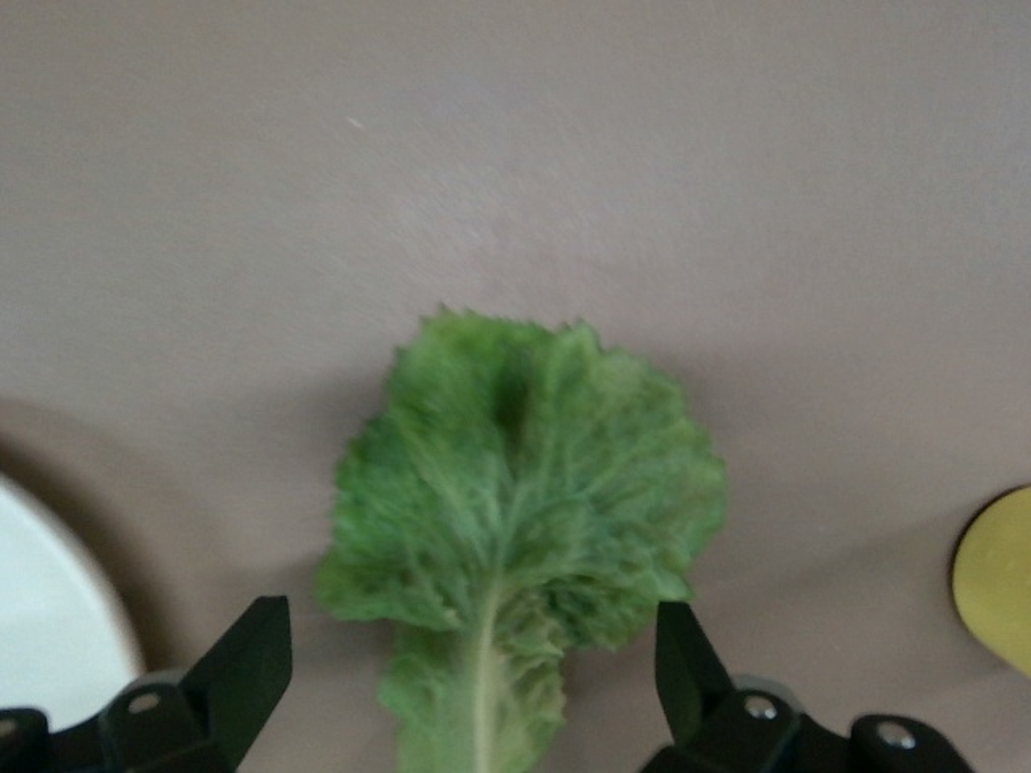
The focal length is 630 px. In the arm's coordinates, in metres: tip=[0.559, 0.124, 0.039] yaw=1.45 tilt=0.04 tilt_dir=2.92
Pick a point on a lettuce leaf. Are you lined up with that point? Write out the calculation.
Lettuce leaf: pixel (517, 493)
Spot straight below the gripper: (483, 578)
Error right in the image ≈ 0.011 m
Error up in the image ≈ 0.026 m
Image right, in the arm's axes = (cos(yaw), sin(yaw)) = (cos(1.45), sin(1.45)) = (0.121, 0.993)
Image up, in the arm's axes = (-sin(yaw), cos(yaw)) = (-0.993, 0.121)
Move = error right · image right + error up · image up = 0.011 · (0.121, 0.993) + 0.026 · (-0.993, 0.121) = (-0.024, 0.014) m
New position = tip + move = (0.559, 0.124) + (-0.024, 0.014) = (0.535, 0.138) m
Distance to move = √((-0.024)² + 0.014²) = 0.028 m
Lined up (within 0.02 m)? 0.028 ≥ 0.02, so no
